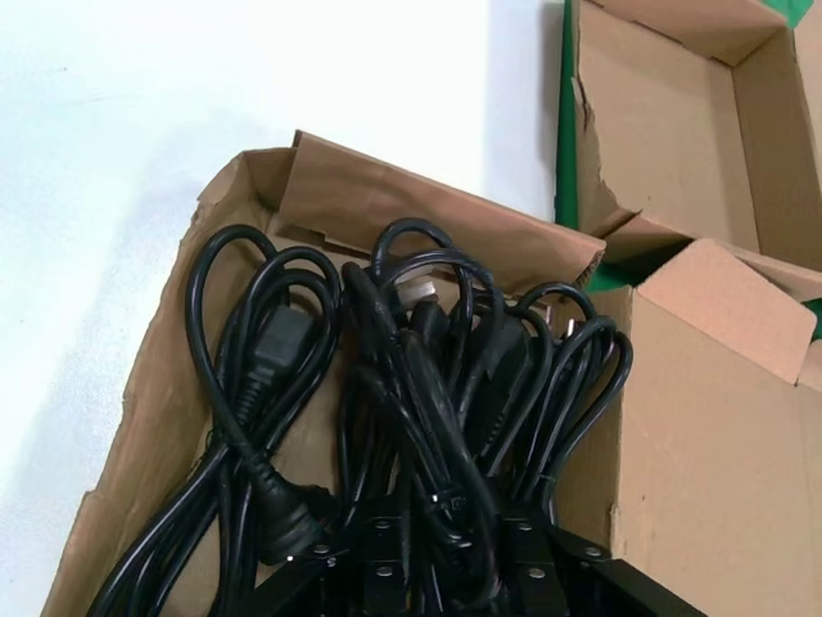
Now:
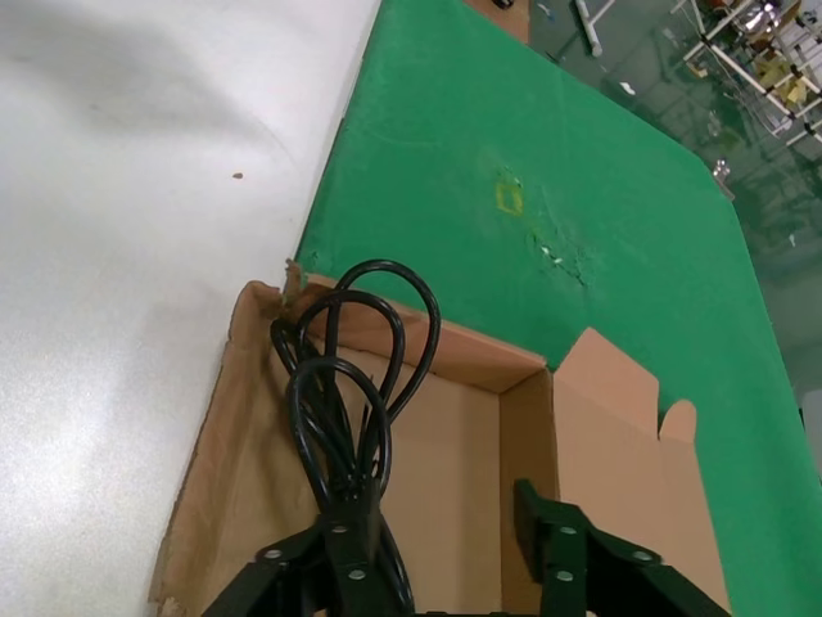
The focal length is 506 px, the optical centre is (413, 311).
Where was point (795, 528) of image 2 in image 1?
out of view
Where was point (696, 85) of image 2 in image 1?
out of view
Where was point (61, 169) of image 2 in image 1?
out of view
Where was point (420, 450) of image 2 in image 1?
[682, 96]
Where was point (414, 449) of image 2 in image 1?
[678, 94]
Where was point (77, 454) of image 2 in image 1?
[477, 65]
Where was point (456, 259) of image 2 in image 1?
out of view
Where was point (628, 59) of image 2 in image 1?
out of view
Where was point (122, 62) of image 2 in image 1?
out of view
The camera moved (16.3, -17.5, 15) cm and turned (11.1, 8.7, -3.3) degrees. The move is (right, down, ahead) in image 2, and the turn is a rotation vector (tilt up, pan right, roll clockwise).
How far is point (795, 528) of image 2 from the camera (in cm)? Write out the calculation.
Match in image 1: out of view, so can't triangulate
Estimated depth ≈ 48.6 cm
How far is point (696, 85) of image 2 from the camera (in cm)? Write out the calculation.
Match in image 1: out of view, so can't triangulate
Estimated depth ≈ 349.2 cm
